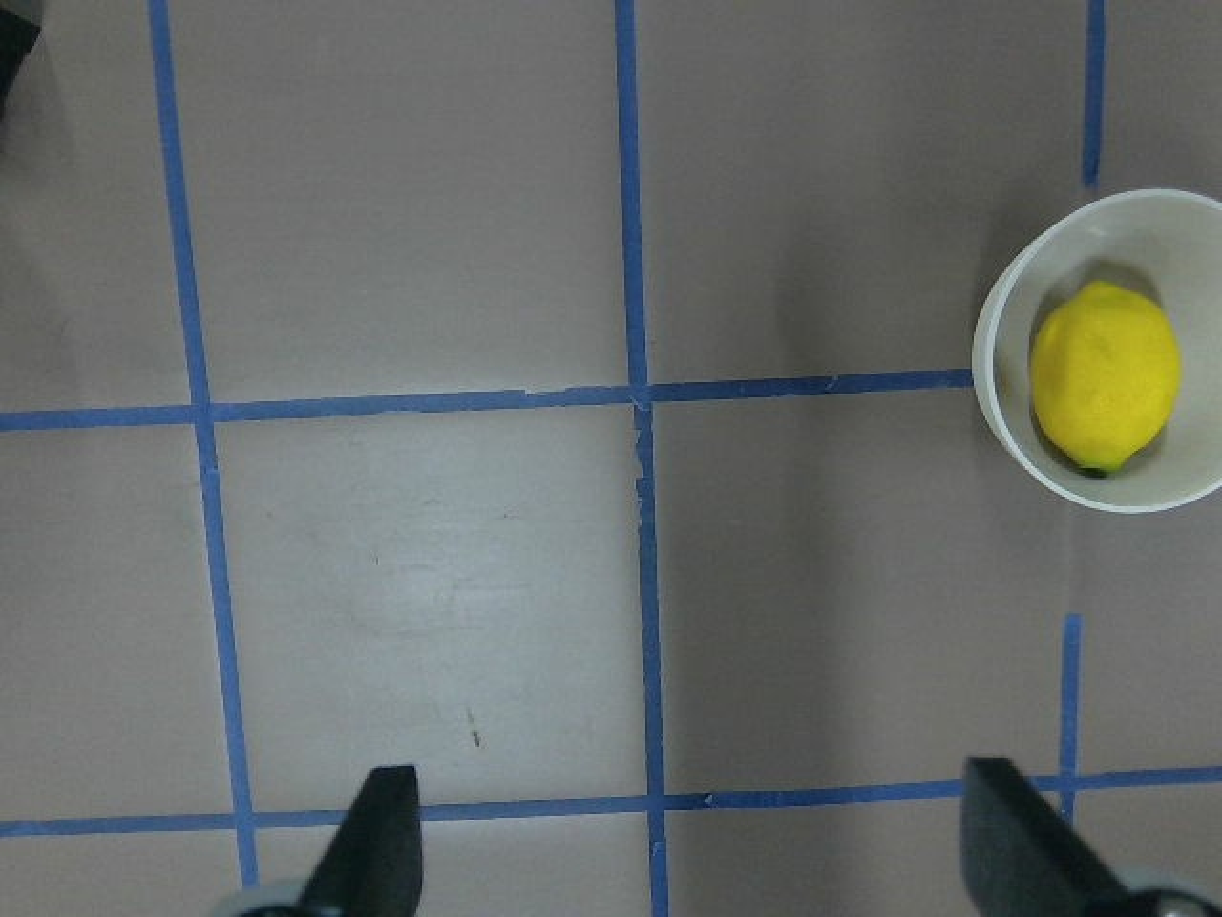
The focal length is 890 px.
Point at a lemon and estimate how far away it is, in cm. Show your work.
Pixel: (1104, 375)
Opposite edges: (1052, 312), (1156, 437)
Size in pixels = √((1156 - 1052)² + (437 - 312)²) = 163 px
True size ≈ 7.8 cm
Depth = focal length × true size / size in pixels = 890 × 7.8 / 163 = 42.6 cm
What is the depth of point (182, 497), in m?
0.489
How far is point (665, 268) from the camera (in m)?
0.474
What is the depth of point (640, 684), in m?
0.506
